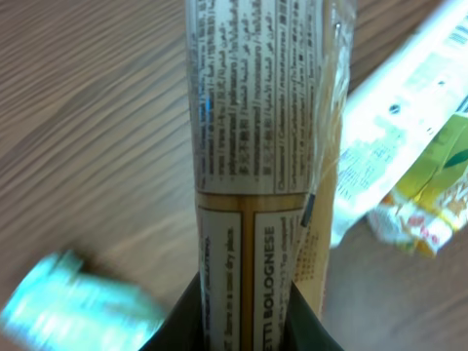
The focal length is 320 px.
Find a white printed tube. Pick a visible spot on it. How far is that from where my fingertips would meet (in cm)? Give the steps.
Where the fingertips would meet: pixel (241, 290), depth ≈ 9.5 cm
White printed tube: pixel (402, 106), depth ≈ 20.6 cm
Ahead = object depth - fingertip depth = 20.6 - 9.5 = 11.1 cm
Right of the fingertips ≈ 10.5 cm
Down from the fingertips ≈ -7.9 cm
Distance = √(ahead² + right² + down²) = √(11.1² + 10.5² + (-7.9)²) = 17.2 cm
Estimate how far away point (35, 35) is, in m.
0.24
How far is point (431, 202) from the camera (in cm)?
20.9
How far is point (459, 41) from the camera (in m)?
0.19
